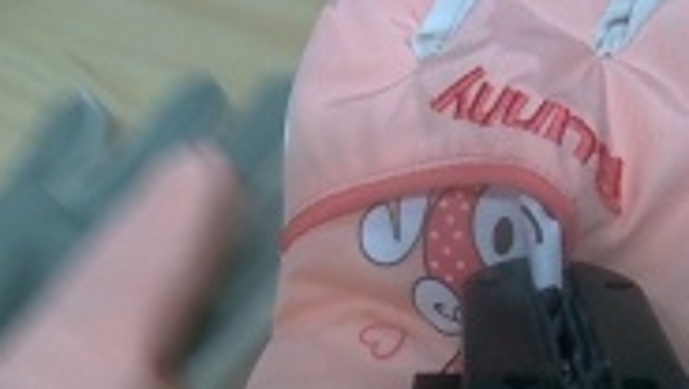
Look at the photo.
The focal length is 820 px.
Operator: Tell me the distance from the camera to pixel (166, 147).
Robot: It's roughly 29.3 centimetres from the lens.
Operator: camera to pixel (207, 237) distance pls
Robot: Looks like 22.9 centimetres.
Operator: How far are pixel (207, 237) and pixel (147, 267) from each other?
Robot: Around 1.8 centimetres, point to point.
Operator: distance from camera to pixel (80, 144)?
Robot: Approximately 30.0 centimetres.
Operator: Please compute the straight-line distance between pixel (177, 95) and pixel (80, 144).
Robot: About 3.9 centimetres.
Operator: How much is the distance from pixel (192, 271) to pixel (308, 218)?
Robot: Estimated: 9.2 centimetres.
Operator: I want the depth gap: how far behind pixel (192, 271) is pixel (177, 95)?
Robot: It's 8.9 centimetres deeper.
